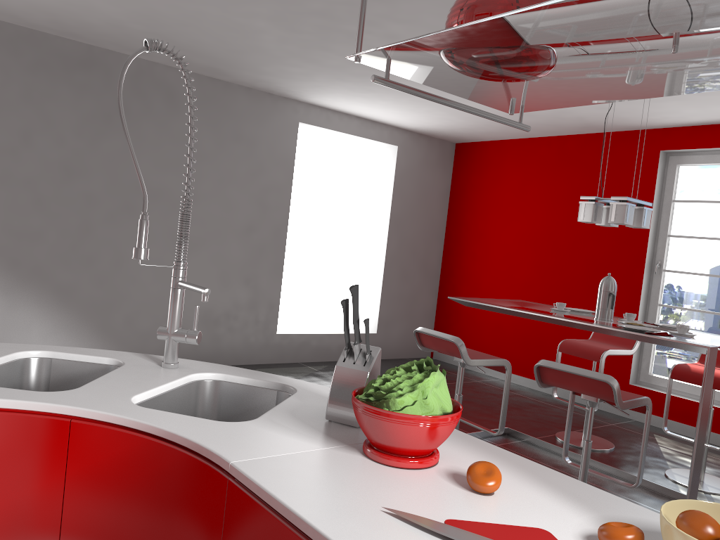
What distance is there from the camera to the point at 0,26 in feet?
14.8

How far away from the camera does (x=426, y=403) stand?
3.96 ft

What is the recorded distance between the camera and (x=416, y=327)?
24.2 feet

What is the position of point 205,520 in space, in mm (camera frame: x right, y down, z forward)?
(-297, 482, 1199)

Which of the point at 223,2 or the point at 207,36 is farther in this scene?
the point at 207,36

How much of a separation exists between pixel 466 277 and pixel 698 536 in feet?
20.9

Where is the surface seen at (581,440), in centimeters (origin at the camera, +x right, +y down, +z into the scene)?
(166, 128, 467)

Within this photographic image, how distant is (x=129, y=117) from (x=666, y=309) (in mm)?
4894

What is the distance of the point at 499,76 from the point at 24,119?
15.0 feet

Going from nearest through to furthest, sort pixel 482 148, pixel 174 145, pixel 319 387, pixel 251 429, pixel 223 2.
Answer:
1. pixel 251 429
2. pixel 319 387
3. pixel 223 2
4. pixel 174 145
5. pixel 482 148

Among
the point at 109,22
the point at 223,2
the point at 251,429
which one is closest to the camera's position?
the point at 251,429

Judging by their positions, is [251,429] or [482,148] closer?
[251,429]

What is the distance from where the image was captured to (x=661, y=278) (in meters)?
5.56

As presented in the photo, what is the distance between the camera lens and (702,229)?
17.4 feet

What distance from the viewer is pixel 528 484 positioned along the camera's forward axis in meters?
1.20

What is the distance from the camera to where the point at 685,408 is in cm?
523

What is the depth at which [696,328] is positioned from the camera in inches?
209

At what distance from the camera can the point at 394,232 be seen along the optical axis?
701cm

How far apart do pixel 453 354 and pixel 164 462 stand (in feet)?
7.71

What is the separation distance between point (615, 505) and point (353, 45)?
3612 millimetres

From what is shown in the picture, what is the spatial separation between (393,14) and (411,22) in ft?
0.49

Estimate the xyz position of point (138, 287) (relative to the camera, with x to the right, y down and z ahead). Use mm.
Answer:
(-1887, 153, 5305)
